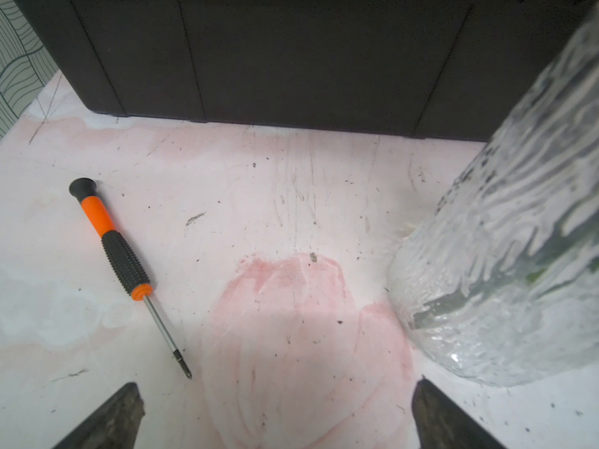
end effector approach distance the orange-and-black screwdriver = 0.068m
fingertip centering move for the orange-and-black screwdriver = 0.082m to the left and 0.003m up
